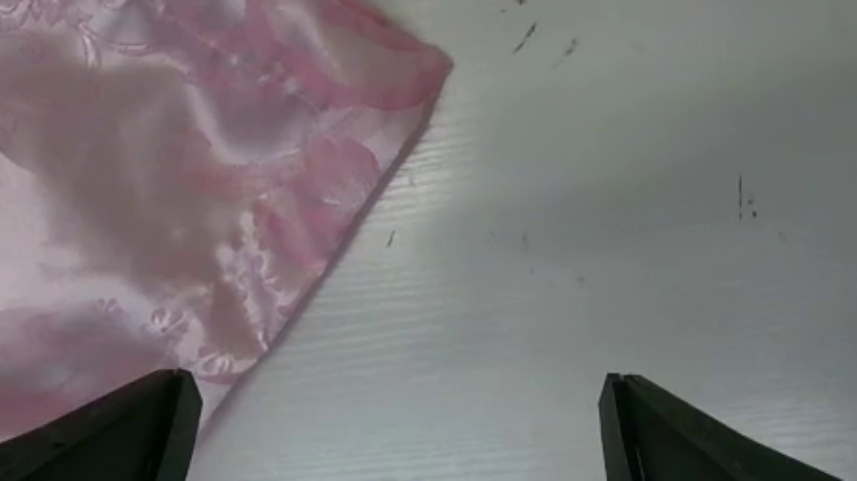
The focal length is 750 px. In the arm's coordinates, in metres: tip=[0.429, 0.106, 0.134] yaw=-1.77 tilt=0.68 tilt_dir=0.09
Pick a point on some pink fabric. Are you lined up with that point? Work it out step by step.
Pink fabric: at (97, 129)
Spot straight below the gripper: (483, 277)
Offset right in the picture ≈ -0.143 m
Offset up in the picture ≈ 0.050 m
Picture right, in the arm's axes = (cos(yaw), sin(yaw)) = (cos(-1.77), sin(-1.77)) = (-0.198, -0.980)
Picture up, in the arm's axes = (-sin(yaw), cos(yaw)) = (0.980, -0.198)
Move = offset right · picture right + offset up · picture up = -0.143 · (-0.198, -0.980) + 0.050 · (0.980, -0.198) = (0.077, 0.130) m
Goal = tip + move = (0.429, 0.106) + (0.077, 0.130) = (0.506, 0.236) m
Distance to move = √(0.077² + 0.130²) = 0.151 m
Lined up (within 0.02 m)? 0.151 ≥ 0.02, so no
